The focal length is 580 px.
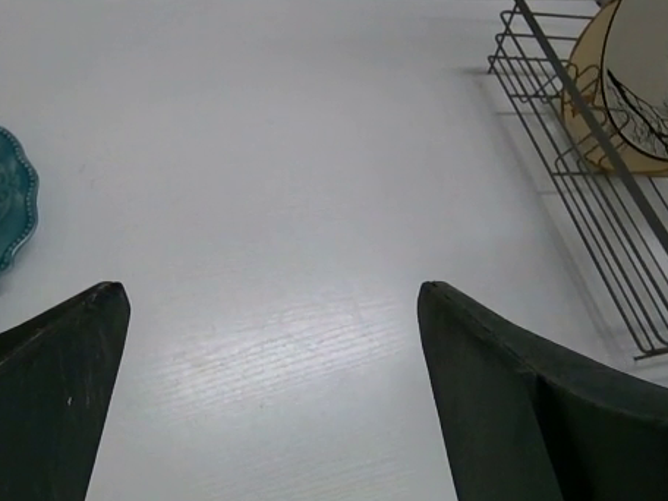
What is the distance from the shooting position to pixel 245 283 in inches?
17.82

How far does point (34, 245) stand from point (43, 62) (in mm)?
194

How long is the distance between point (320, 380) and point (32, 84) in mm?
358

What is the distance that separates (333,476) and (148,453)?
0.13 metres

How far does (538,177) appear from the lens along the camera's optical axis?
24.34 inches

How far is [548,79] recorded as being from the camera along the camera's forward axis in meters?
0.72

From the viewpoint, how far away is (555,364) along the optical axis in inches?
3.60

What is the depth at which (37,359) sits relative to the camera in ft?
0.31

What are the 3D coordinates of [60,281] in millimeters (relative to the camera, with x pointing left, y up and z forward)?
(200, -23, 407)

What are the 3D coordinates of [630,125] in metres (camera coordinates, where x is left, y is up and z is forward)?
(-0.302, 0.128, 0.600)

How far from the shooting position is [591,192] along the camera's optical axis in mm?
632

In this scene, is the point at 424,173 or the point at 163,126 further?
the point at 424,173

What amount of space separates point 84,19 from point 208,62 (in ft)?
0.42

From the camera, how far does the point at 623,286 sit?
22.65 inches

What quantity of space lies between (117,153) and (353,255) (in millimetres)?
220

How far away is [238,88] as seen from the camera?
0.55m

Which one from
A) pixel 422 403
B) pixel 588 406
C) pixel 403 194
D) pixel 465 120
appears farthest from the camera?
pixel 465 120

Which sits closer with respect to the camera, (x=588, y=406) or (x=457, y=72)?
(x=588, y=406)

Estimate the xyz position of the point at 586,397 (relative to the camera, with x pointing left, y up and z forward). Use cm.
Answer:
(-3.1, -1.8, 7.4)

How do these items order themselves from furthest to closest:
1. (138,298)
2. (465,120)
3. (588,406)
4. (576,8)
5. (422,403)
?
(576,8), (465,120), (422,403), (138,298), (588,406)

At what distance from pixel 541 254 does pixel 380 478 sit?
27.6 centimetres

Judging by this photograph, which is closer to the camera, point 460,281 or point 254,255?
point 254,255

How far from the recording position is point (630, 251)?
60.3cm
